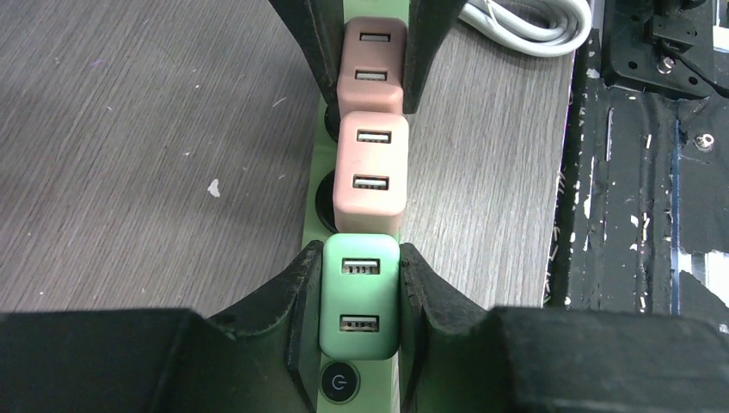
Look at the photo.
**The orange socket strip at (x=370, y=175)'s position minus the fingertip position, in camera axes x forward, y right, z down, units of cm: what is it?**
(-2.2, 0.5, -2.9)

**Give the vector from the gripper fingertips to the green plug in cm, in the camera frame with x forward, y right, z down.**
(-3.0, 0.1, 0.1)

